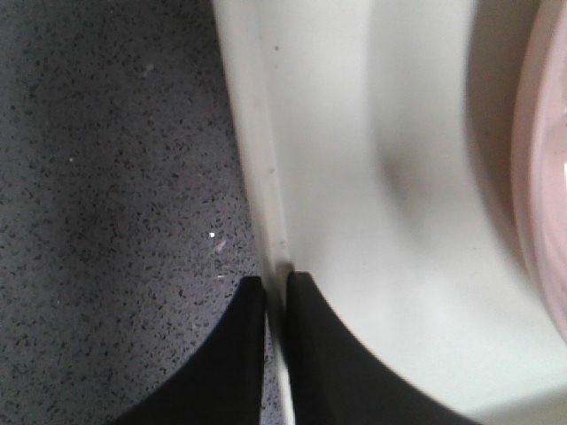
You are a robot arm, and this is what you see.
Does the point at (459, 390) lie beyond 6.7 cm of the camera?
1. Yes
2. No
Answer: 1
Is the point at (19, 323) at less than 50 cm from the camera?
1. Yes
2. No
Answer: 1
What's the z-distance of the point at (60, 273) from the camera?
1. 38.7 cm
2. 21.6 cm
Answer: 2
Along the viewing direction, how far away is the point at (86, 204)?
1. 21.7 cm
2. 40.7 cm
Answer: 1
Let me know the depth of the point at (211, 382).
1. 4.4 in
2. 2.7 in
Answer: 2
